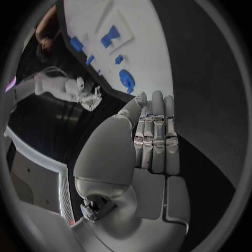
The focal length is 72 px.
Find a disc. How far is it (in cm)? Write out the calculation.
Pixel: (126, 79)
Endpoints: (121, 70), (133, 89)
Apparent size = √((133 - 121)² + (89 - 70)²) = 22 px
Actual size ≈ 6.1 cm
Distance from the camera = focal length · actual size / apparent size = 72 · 6.1 / 22 = 20.0 cm
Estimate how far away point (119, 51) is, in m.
0.128
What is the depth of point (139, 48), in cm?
9.9
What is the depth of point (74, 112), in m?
1.131
